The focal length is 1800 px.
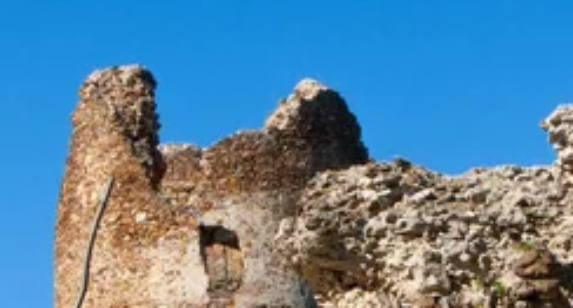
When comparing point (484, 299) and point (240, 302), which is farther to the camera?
point (240, 302)

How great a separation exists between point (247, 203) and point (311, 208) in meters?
4.77

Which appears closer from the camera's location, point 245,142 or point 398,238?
point 398,238

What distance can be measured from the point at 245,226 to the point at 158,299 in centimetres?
151

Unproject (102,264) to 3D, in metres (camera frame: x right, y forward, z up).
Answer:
(-2.20, 21.52, -1.32)

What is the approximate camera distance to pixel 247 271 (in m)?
21.6

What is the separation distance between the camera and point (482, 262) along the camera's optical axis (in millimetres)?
16728

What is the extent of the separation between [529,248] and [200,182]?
6.46 meters

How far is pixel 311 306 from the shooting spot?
21.9 m

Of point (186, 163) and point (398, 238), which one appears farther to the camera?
point (186, 163)

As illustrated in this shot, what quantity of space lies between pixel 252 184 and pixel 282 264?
3.66ft

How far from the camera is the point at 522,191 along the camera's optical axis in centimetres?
1719

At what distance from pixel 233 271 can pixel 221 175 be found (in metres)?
1.33

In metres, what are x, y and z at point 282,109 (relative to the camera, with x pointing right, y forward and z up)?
(-0.04, 22.73, 0.56)

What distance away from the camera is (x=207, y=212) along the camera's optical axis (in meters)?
21.9

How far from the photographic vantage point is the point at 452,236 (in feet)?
55.4

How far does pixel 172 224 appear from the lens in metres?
21.7

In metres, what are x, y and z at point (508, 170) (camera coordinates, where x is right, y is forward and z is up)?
(2.18, 17.56, -0.16)

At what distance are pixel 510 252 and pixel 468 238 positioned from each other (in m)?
0.43

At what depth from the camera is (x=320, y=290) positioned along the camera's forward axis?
17617 millimetres

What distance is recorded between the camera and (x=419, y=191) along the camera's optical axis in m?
17.4
